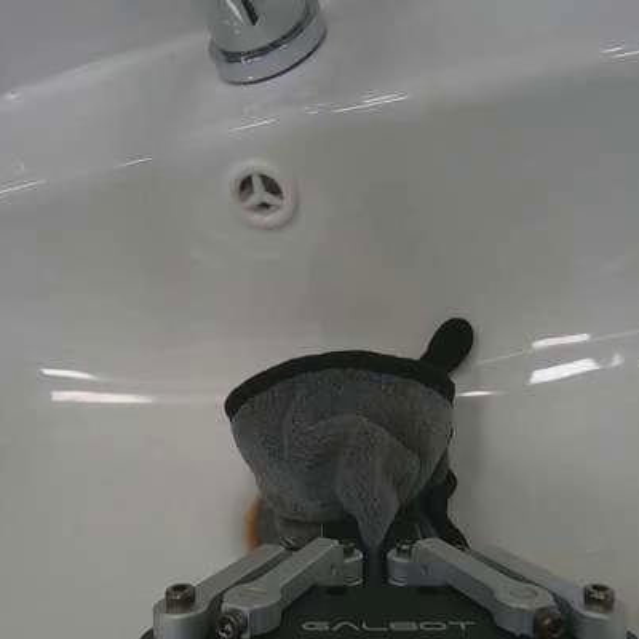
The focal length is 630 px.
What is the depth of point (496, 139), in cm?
21.4
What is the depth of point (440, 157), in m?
0.223
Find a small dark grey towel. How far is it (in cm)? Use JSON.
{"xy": [352, 432], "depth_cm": 17.4}
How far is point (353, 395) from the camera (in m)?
0.180
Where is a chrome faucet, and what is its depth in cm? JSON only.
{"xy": [259, 35], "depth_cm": 24.4}
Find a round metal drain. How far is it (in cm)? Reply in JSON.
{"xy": [264, 195], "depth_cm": 24.8}
